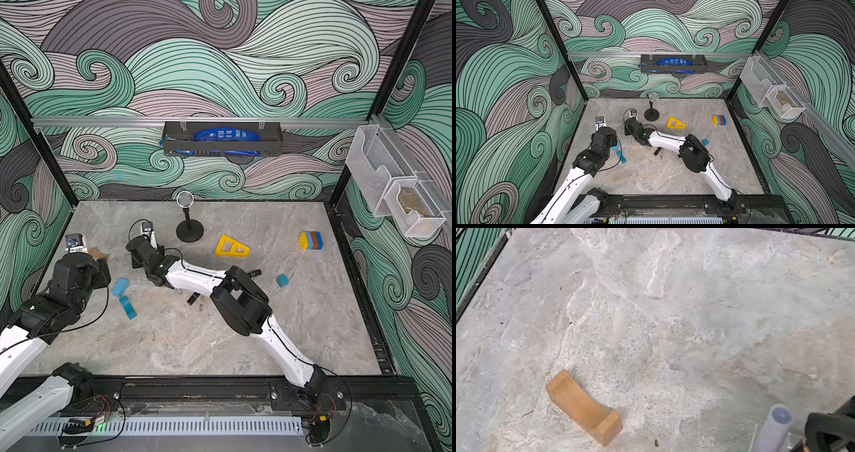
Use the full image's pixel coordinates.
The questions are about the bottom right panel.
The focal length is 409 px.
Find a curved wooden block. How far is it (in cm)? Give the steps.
Position in the image: (583, 407)
Edge pixels: (551, 379), (617, 435)
Apparent size = √((617 − 551)² + (435 − 379)²) = 87 px
True size ≈ 8.1 cm
Distance = focal length × true size ÷ apparent size = 409 × 8.1 ÷ 87 = 38.1 cm
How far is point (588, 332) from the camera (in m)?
0.447
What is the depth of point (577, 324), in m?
0.455
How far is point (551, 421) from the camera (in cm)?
39.0
